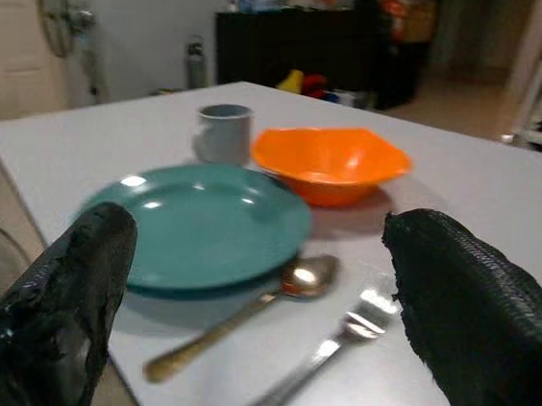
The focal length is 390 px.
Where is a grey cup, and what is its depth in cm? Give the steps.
Pixel: (223, 131)
Opposite edges: (199, 133), (250, 136)
Apparent size = sqrt((250 - 199)^2 + (136 - 133)^2) = 51 px
Physical size ≈ 7.2 cm
Depth = focal length * physical size / apparent size = 390 * 7.2 / 51 = 55.1 cm
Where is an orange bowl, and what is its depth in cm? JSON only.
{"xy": [331, 162], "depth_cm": 51.9}
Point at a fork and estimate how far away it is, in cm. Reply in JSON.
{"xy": [331, 354], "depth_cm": 27.2}
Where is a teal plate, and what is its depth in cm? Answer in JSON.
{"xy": [201, 223], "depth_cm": 42.2}
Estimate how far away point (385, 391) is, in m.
0.25
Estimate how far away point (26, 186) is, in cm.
52.7
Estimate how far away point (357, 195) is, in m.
0.43
